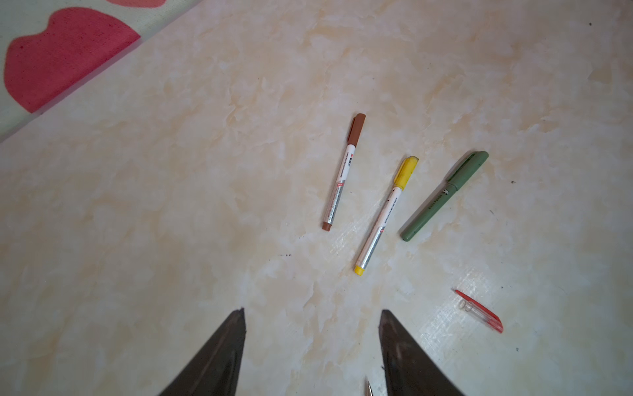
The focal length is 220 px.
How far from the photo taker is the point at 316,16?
12.99 inches

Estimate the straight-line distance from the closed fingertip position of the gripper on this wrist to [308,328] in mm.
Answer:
159

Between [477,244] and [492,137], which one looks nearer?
[477,244]

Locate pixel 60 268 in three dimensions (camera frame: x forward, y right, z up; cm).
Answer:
(25.3, -28.7, -8.0)

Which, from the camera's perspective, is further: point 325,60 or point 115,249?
point 325,60

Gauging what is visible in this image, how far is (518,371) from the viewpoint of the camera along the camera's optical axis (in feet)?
0.714

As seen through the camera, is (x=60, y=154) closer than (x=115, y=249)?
No

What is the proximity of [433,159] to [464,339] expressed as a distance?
0.184 metres

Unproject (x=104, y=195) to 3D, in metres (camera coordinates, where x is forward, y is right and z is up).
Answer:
(0.272, -0.255, -0.003)

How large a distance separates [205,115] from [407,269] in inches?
12.03

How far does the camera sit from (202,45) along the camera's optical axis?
0.322 meters

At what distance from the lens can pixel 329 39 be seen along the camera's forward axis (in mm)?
319

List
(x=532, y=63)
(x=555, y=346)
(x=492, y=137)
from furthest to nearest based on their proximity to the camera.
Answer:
(x=532, y=63)
(x=492, y=137)
(x=555, y=346)

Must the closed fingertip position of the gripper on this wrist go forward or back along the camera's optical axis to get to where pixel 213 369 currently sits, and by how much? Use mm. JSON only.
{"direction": "back", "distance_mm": 28}

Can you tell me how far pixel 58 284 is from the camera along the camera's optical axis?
0.816 feet

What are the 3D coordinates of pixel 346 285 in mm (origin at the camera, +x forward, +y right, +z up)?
(241, 37, -94)

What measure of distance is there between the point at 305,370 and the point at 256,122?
0.271m

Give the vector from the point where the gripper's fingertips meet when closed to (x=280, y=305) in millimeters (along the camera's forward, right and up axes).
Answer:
(143, -33, -61)

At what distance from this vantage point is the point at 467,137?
0.911ft

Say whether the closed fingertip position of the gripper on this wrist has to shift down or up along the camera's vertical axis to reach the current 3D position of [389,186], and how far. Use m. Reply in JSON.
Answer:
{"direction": "up", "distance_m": 0.059}

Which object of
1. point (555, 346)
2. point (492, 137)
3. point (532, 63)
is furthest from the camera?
point (532, 63)

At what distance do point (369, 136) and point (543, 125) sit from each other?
0.220 metres

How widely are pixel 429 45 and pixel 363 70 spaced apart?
10.2 centimetres

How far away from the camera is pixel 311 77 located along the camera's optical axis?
12.00 inches

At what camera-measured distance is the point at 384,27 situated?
1.056 feet

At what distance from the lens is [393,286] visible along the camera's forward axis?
0.239 metres

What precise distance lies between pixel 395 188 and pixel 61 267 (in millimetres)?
392
